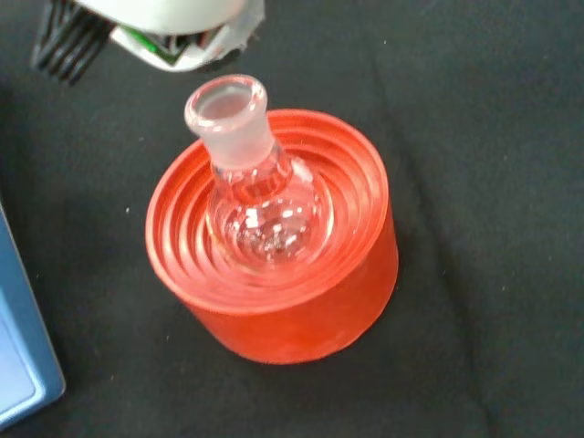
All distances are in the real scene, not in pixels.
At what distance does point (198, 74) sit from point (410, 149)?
0.134 m

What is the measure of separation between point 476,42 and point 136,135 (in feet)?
0.621

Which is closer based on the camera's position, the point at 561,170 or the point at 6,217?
the point at 561,170

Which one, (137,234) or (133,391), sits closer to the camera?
(133,391)

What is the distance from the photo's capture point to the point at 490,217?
0.242 metres

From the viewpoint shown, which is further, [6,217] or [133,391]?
[6,217]

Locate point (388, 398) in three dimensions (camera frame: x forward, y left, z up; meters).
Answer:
(0.212, -0.035, -0.068)

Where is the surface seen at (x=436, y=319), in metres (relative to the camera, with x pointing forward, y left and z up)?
(0.224, -0.057, -0.040)

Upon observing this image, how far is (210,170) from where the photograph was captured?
0.228 meters

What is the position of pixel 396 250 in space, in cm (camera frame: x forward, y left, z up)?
(22.8, -4.2, -1.3)

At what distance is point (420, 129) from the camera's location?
0.274 meters

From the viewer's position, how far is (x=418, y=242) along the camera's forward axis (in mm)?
243

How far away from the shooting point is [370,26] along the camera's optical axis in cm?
31.7

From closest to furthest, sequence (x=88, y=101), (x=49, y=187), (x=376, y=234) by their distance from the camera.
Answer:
1. (x=376, y=234)
2. (x=49, y=187)
3. (x=88, y=101)

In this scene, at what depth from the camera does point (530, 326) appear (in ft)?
0.708

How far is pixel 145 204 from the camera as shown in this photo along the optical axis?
28.2 cm

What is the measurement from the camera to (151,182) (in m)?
0.289

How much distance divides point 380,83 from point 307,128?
0.269 feet

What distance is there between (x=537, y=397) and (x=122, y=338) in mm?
169

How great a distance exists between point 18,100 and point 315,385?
0.255m

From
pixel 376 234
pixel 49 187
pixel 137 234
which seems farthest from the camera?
pixel 49 187

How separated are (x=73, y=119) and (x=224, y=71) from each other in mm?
91

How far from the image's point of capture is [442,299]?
228 millimetres
